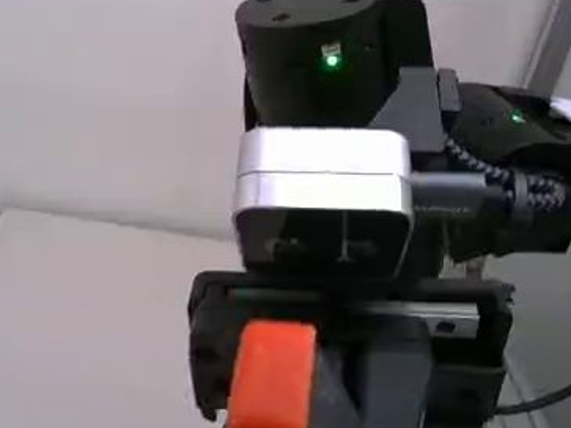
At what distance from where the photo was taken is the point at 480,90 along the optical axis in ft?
0.974

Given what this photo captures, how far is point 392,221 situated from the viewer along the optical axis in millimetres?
142

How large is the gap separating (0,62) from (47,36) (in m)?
0.086

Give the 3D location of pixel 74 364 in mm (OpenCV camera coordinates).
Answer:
(-259, 183, 770)

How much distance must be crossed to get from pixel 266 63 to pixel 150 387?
62.1 centimetres

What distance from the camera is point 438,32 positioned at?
34.16 inches

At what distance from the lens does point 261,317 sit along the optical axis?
18.9cm

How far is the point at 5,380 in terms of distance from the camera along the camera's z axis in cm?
73.1

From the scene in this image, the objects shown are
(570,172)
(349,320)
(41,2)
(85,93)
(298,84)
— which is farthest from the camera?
(85,93)

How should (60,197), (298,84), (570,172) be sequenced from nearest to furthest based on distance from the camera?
1. (298,84)
2. (570,172)
3. (60,197)

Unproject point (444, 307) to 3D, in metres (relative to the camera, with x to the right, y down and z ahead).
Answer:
(0.050, 0.029, 0.197)

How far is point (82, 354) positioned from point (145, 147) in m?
0.339

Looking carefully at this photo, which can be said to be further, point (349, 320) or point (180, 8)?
point (180, 8)

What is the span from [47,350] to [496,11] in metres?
0.756

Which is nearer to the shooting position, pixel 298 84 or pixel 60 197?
pixel 298 84

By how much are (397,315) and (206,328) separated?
0.058 metres

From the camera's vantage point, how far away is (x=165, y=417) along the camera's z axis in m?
0.727

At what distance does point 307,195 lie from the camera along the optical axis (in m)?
0.140

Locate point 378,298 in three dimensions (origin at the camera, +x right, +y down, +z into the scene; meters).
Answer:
(0.029, 0.026, 0.197)

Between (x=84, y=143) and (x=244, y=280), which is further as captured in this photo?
(x=84, y=143)

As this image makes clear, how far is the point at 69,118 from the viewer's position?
3.099 feet

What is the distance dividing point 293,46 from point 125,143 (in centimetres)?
79.8

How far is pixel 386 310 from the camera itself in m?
0.193
